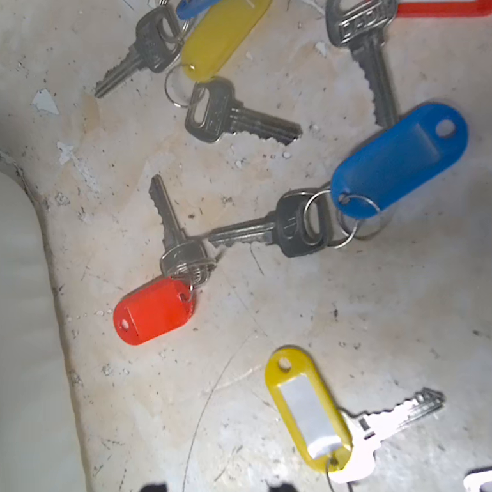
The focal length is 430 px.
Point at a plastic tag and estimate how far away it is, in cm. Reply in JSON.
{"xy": [416, 149], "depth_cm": 14.8}
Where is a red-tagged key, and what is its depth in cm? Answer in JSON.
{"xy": [156, 309], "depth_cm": 20.1}
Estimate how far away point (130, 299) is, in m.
0.21
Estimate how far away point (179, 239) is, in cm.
19.6
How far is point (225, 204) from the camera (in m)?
0.19
